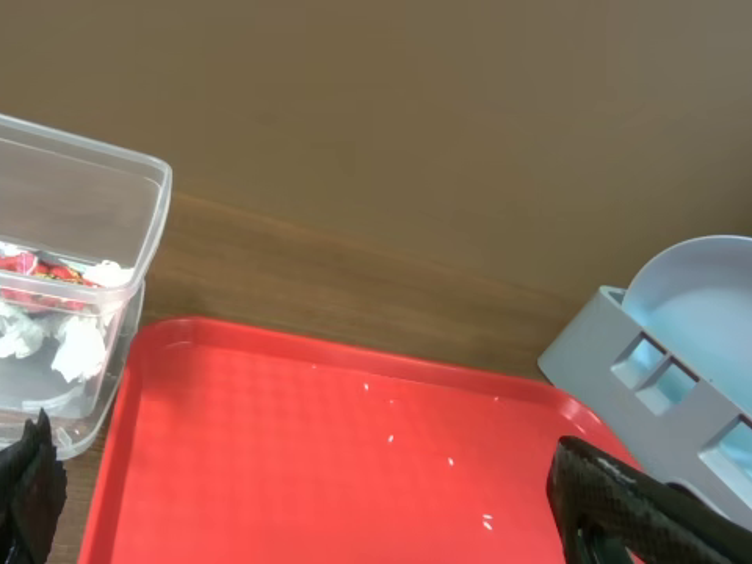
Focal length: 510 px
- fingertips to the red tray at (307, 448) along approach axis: 6.9 in.
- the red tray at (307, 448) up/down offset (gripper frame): 6.6 in down.
